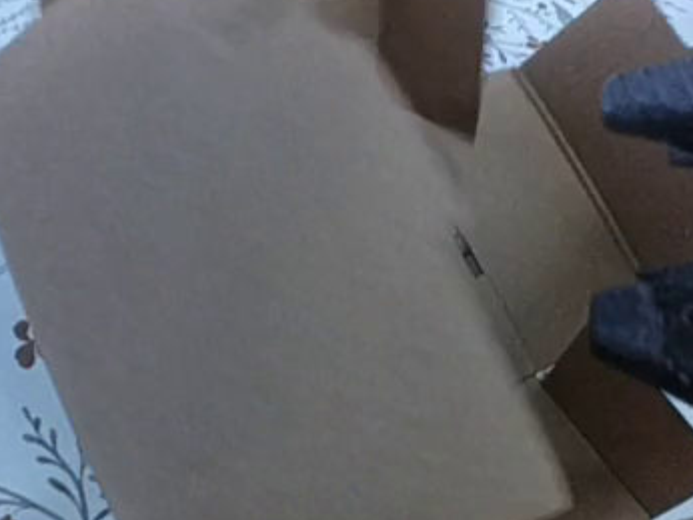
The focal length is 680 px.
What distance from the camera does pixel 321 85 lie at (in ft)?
0.293

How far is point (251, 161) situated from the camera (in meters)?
0.090

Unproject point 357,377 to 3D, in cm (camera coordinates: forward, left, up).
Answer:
(8.6, -0.1, -1.5)

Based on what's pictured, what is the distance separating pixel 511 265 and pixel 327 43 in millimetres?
134

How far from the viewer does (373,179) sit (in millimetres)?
87

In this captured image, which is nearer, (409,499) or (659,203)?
(409,499)

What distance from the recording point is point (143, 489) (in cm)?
9.2

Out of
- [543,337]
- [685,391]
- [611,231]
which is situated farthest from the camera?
[611,231]

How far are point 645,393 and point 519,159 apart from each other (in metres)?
0.092

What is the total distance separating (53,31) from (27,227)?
0.031 metres

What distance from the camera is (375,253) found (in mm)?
87

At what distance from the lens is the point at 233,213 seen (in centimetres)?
9.0

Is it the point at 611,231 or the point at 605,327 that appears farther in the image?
the point at 611,231

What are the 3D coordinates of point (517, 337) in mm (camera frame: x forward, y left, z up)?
(201, -52, -23)

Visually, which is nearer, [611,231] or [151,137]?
[151,137]

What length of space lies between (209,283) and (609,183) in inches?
6.97

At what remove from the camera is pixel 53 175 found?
9.5 cm

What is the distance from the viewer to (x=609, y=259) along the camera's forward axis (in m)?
0.224

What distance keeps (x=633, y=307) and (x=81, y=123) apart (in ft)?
0.281

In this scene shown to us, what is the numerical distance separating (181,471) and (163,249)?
0.103 feet

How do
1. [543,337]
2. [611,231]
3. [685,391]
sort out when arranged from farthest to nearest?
[611,231], [543,337], [685,391]

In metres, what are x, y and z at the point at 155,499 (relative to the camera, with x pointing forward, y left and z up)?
(0.092, 0.027, -0.035)

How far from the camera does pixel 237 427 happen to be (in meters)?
0.089
